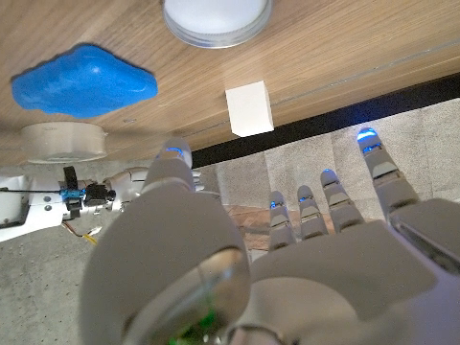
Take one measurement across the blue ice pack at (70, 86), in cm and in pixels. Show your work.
Actual size ~ 12.8 cm
Edges: (19, 104), (132, 66)
Size in the image = sqrt((132 - 19)**2 + (104 - 66)**2) = 119 px
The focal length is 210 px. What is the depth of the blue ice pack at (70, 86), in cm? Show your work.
Depth = focal length * actual size / size in the image = 210 * 12.8 / 119 = 22.6 cm
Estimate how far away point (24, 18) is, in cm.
15.8
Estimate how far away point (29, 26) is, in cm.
16.5
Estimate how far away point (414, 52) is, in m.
0.34
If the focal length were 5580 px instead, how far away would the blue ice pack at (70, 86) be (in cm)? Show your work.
Depth = focal length * actual size / size in the image = 5580 * 12.8 / 119 = 600.2 cm
